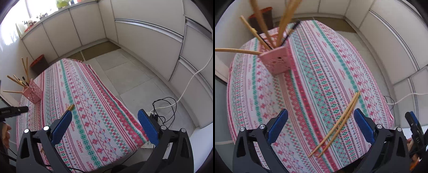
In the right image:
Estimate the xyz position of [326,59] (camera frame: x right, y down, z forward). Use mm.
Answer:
(17, -97, 278)

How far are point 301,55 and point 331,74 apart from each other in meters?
0.125

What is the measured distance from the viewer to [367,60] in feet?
2.257

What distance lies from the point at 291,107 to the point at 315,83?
0.099 meters

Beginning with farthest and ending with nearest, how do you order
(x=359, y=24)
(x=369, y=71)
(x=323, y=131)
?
(x=359, y=24), (x=369, y=71), (x=323, y=131)

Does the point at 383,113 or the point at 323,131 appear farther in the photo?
the point at 383,113

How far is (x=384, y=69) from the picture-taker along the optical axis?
611 millimetres

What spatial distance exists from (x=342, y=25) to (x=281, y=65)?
1043mm

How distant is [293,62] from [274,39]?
0.103 metres

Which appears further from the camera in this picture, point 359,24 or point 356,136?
point 359,24

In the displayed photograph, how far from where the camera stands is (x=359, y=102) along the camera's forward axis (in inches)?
9.69

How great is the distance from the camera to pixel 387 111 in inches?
9.88

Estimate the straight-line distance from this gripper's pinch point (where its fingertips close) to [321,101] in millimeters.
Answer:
99

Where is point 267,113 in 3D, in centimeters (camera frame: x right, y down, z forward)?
(-15.7, 7.6, 19.1)

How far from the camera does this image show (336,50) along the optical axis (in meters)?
0.301

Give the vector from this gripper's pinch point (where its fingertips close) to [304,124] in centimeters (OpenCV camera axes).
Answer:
(-4.7, 6.4, 7.1)

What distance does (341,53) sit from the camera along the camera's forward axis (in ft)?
0.983

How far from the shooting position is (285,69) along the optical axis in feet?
0.755

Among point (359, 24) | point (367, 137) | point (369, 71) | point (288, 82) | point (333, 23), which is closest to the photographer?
point (367, 137)

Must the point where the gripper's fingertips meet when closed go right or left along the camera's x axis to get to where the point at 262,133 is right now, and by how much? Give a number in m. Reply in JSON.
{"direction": "left", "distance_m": 0.054}

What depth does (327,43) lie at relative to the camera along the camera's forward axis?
1.011ft

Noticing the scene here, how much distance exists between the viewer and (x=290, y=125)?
0.636ft

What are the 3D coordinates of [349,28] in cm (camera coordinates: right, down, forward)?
(36.1, -76.5, 83.4)

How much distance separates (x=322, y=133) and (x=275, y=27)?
3.640 ft

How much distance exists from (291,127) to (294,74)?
0.158 metres

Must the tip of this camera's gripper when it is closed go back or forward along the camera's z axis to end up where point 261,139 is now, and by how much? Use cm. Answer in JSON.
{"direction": "back", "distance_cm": 8.5}
